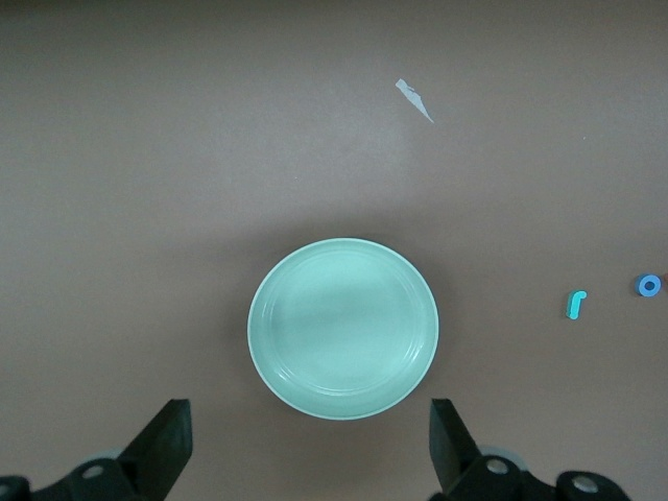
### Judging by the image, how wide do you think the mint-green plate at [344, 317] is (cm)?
About 19.6 centimeters across.

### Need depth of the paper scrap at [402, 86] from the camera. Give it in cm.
Approximately 40.3 centimeters.

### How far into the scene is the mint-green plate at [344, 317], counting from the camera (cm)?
It's roughly 43.9 centimeters from the lens.

